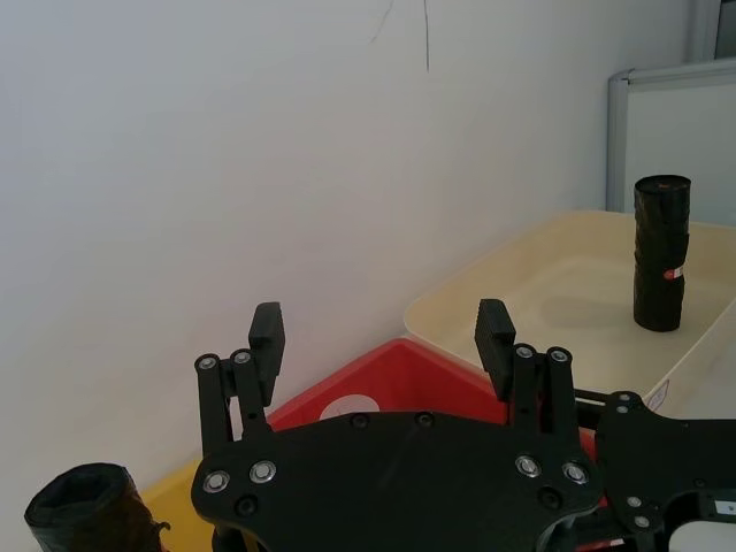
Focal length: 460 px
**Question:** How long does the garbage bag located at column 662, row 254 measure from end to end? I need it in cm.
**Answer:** I'd guess 16.3 cm.

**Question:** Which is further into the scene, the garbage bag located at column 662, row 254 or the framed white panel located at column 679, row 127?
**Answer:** The framed white panel is the more distant one.

